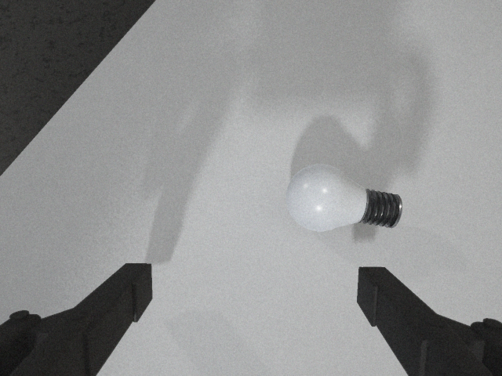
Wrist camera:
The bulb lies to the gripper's right.
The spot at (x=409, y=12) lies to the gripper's right.
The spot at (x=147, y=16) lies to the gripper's left.
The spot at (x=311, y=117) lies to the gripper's right.
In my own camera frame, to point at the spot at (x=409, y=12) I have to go up.
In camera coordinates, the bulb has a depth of 15.1 centimeters.
